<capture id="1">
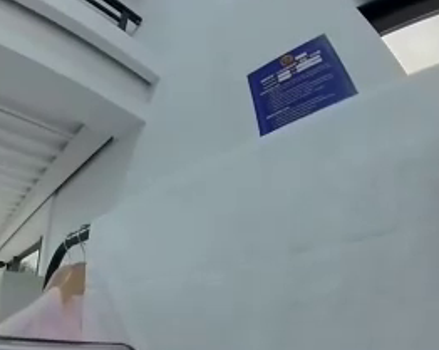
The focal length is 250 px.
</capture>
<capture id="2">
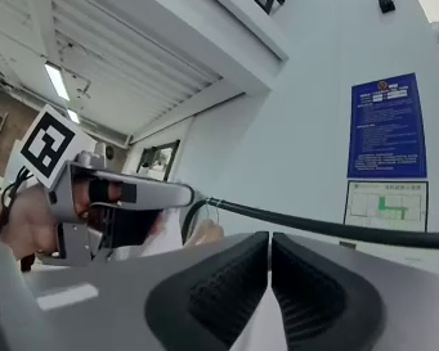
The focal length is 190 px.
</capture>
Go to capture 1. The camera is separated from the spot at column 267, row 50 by 0.9 m.
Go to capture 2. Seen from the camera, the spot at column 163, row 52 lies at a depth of 1.6 m.
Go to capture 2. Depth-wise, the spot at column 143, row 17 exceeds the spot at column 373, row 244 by 0.4 m.
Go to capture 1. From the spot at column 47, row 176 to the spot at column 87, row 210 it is 0.9 m.
